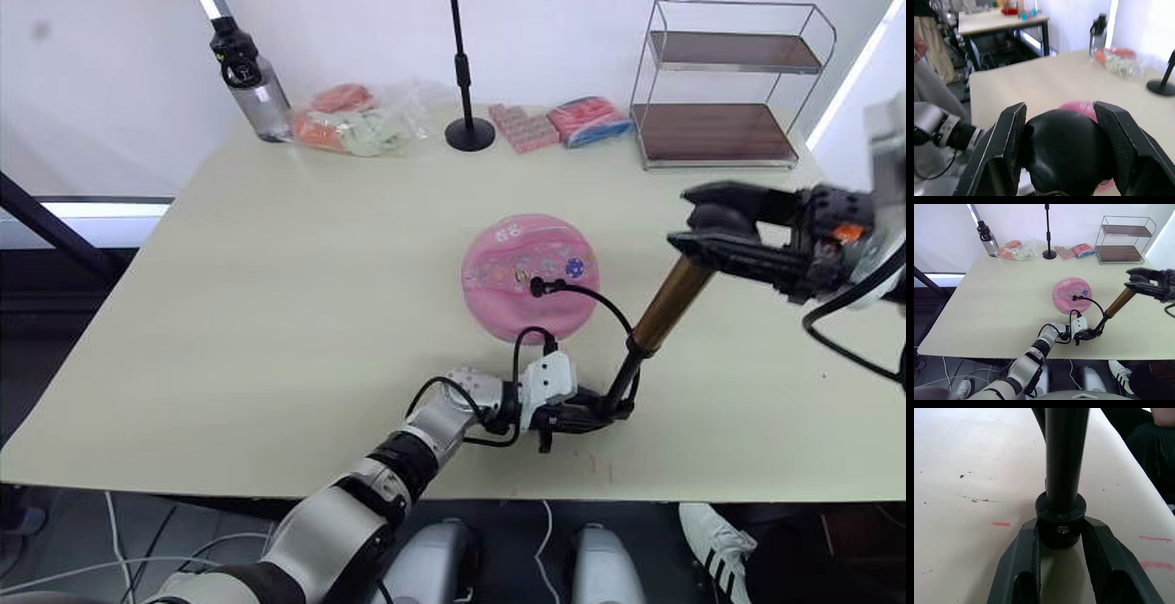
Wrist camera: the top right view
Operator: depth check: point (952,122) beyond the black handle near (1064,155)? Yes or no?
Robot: yes
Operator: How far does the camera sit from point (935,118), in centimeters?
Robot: It's about 33.0 centimeters away.
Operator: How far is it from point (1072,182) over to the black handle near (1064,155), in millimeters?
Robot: Straight line: 10 millimeters.
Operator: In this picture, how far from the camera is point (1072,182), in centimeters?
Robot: It's 6.2 centimeters away.
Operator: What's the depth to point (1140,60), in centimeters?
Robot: About 62.8 centimeters from the camera.
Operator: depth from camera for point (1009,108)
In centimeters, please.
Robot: About 8.3 centimeters from the camera.
